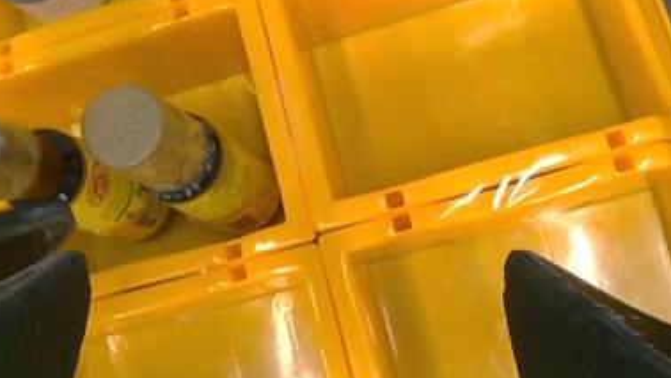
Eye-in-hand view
- the yellow bin at 645,219 lateral side vs the fingertips: right
- the yellow bin at 645,219 depth along approach from the jaw tips: 11.5 centimeters
